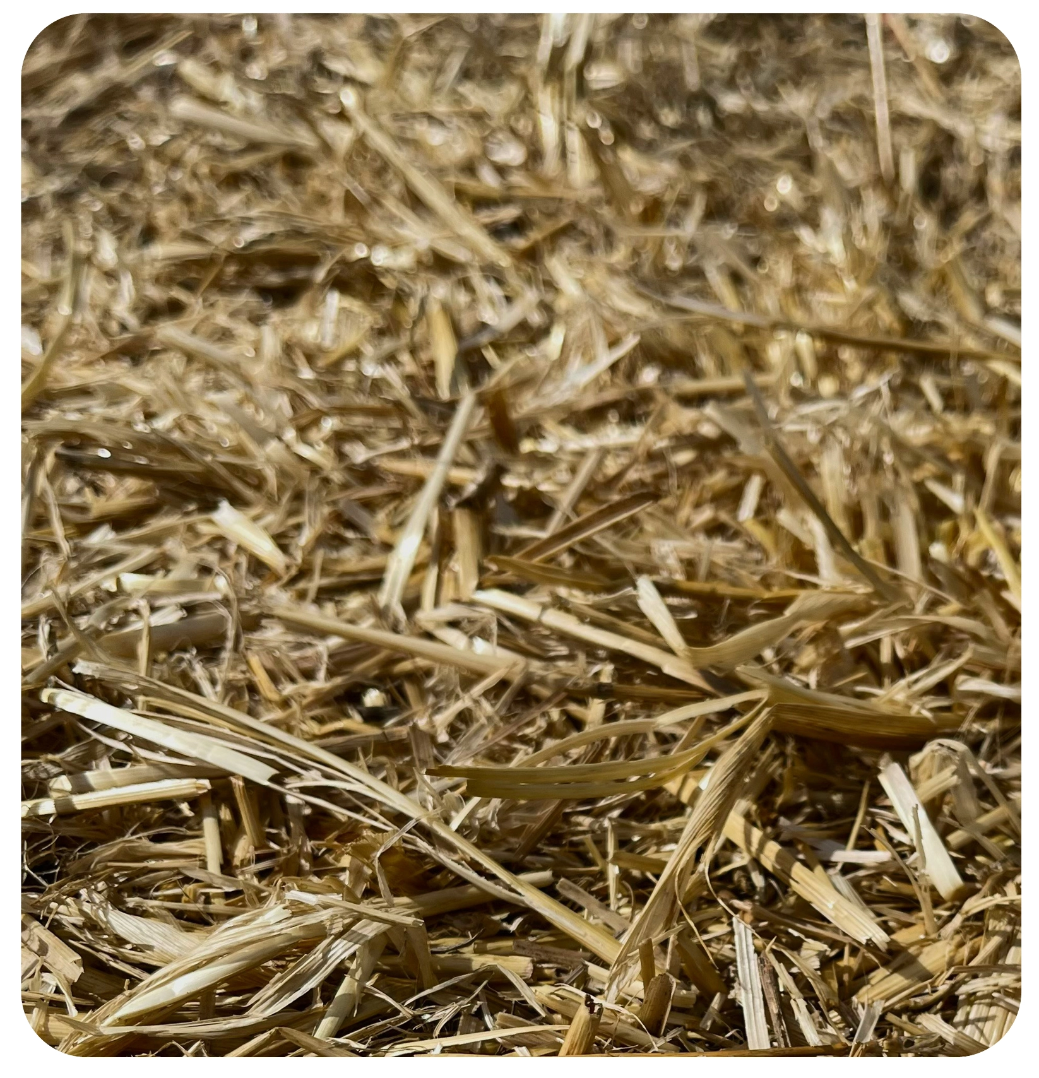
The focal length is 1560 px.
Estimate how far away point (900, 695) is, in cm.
31.0
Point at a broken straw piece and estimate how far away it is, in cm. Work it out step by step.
Pixel: (926, 830)
Opposite edges: (886, 764), (955, 896)
Span in the image = √((955 − 886)² + (896 − 764)²) = 149 px
Physical span ≈ 2.8 cm
Distance = focal length × physical span / span in the image = 1560 × 2.8 / 149 = 29.3 cm
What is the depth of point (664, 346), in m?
0.385
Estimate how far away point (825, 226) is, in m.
0.423
